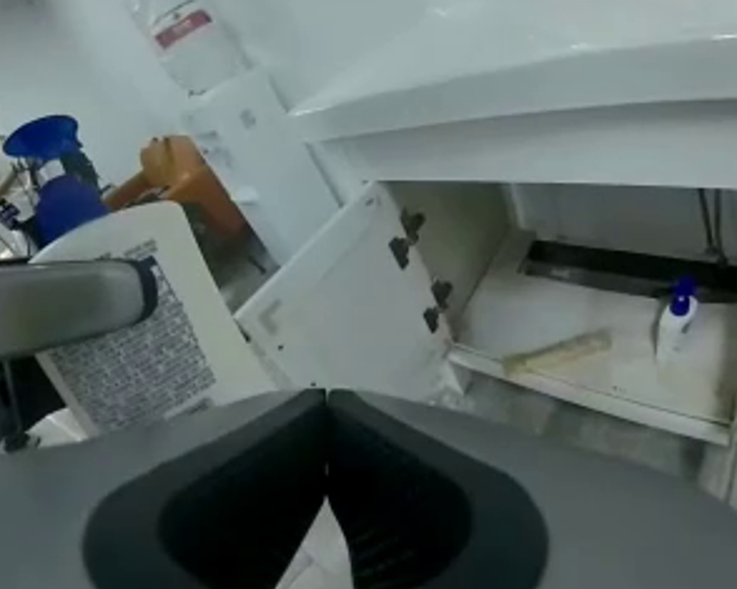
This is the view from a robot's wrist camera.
- Distance from camera to the surface at (525, 281): does it exceed 40 centimeters? Yes or no?
- Yes
- How far off is the surface at (216, 332) from whoever took this picture?
- 16.0 centimeters
- In terms of distance from the camera, does the surface at (424, 134) exceed the surface at (570, 344)? Yes or no?
- No
